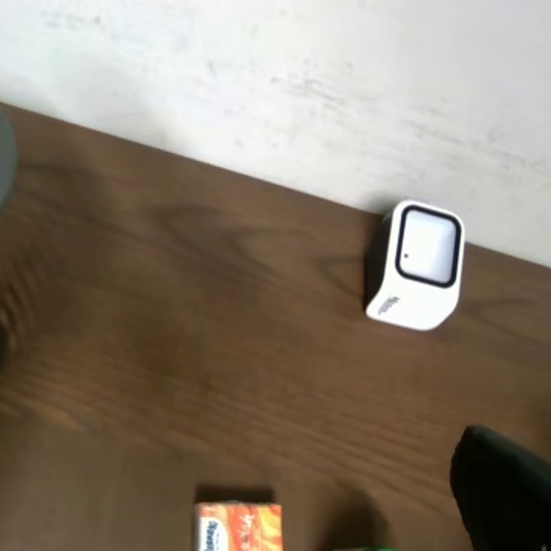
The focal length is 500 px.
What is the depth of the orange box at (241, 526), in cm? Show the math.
True size ≈ 7.1 cm
Opposite edges: (196, 526), (280, 526)
Size in pixels = 280 − 196 = 84 px
Depth = focal length × true size / size in pixels = 500 × 7.1 / 84 = 42.3 cm
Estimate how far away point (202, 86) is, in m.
0.543
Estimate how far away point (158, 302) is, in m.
0.523
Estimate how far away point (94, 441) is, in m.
0.443
